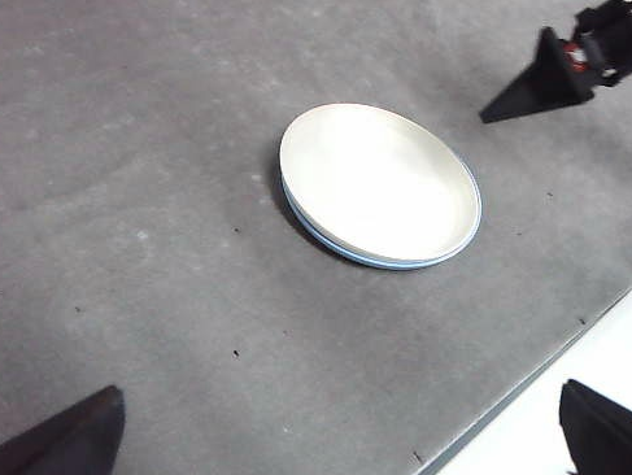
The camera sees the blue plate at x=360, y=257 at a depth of 0.525 meters.
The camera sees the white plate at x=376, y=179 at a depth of 0.589 meters.
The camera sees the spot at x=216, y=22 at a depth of 0.721 meters.
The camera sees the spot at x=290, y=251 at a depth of 0.531 meters.
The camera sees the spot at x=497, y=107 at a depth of 0.599 meters.
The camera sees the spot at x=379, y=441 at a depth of 0.437 meters.
